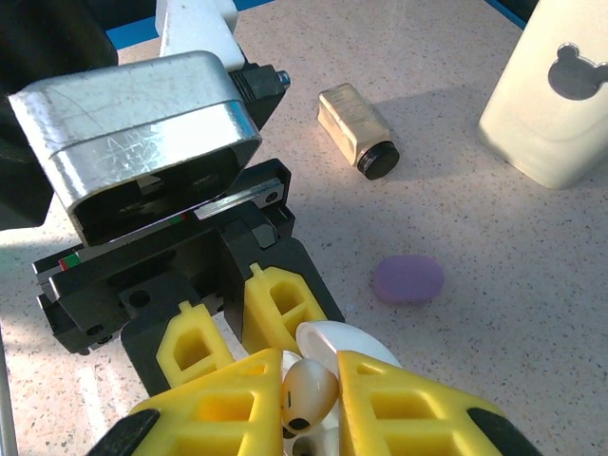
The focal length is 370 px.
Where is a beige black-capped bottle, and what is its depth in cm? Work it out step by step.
Location: (354, 128)
Edge pixels: (328, 88), (389, 172)
Span in the image = √((389 − 328)² + (172 − 88)²) = 104 px
True span ≈ 11.2 cm
Distance = focal length × true span / span in the image = 370 × 11.2 / 104 = 39.8 cm
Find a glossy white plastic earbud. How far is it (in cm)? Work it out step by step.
Location: (306, 391)
Edge pixels: (310, 359), (310, 427)
Span in the image = 427 − 359 = 68 px
True span ≈ 1.4 cm
Distance = focal length × true span / span in the image = 370 × 1.4 / 68 = 7.6 cm
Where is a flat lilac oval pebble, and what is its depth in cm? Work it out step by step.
Location: (408, 278)
Edge pixels: (371, 279), (444, 279)
Span in the image = 444 − 371 = 73 px
True span ≈ 6.1 cm
Distance = focal length × true span / span in the image = 370 × 6.1 / 73 = 30.9 cm
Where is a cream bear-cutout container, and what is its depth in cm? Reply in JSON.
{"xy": [556, 104], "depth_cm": 32.7}
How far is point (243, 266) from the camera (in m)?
0.127
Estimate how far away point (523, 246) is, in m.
0.358
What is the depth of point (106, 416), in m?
0.292
